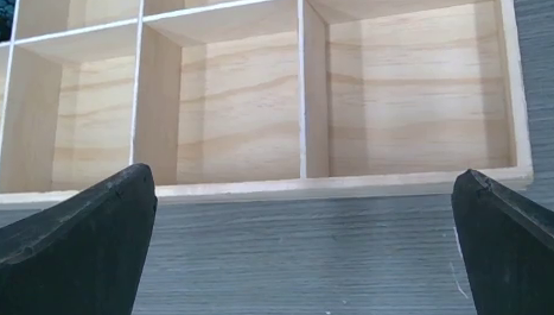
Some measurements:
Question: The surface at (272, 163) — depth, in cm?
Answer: 33.0cm

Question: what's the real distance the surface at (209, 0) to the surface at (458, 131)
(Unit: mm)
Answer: 199mm

